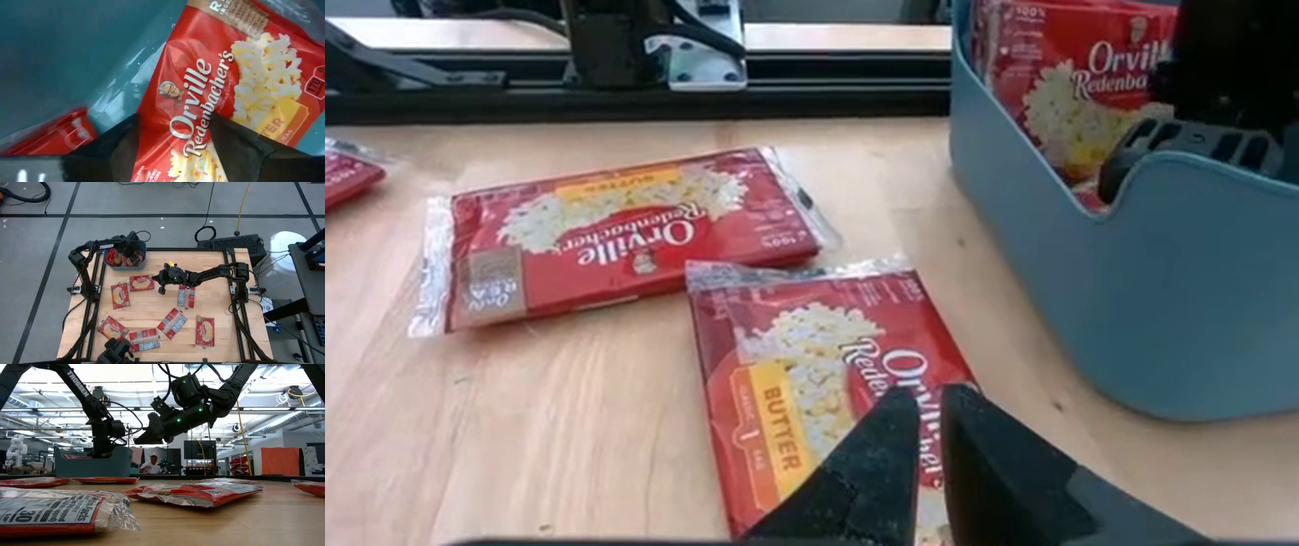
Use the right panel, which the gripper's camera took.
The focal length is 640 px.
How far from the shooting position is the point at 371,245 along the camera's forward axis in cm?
31.4

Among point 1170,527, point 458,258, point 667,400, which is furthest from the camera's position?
point 458,258

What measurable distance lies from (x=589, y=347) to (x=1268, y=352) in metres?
0.257

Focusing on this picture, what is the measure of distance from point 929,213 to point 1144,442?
0.542ft

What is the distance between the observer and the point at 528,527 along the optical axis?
20.5 centimetres

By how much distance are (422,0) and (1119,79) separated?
254.8 centimetres

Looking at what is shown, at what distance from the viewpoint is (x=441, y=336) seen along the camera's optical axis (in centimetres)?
26.9

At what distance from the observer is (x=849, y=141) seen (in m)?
0.409

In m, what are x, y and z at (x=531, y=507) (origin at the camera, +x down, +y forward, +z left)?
(0.077, 0.211, 0.091)

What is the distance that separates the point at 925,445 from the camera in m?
0.212

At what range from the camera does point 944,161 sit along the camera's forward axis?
15.48 inches

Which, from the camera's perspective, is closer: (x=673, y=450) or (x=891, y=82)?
(x=673, y=450)

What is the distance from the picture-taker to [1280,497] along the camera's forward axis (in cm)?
21.3

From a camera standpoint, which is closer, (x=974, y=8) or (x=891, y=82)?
(x=974, y=8)

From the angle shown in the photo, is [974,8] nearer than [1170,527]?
No

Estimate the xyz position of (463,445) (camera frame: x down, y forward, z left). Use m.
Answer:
(0.061, 0.229, 0.122)

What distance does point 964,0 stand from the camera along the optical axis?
322mm

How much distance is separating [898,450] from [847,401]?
151 millimetres

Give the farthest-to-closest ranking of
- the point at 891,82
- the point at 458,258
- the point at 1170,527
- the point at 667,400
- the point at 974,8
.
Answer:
the point at 891,82
the point at 974,8
the point at 458,258
the point at 667,400
the point at 1170,527

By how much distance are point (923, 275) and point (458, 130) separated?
0.971 feet

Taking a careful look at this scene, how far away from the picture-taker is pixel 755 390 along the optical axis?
0.755 ft

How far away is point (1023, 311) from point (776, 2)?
2.922 metres

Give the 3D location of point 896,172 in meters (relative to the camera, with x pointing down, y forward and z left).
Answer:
(-0.060, 0.381, -0.051)
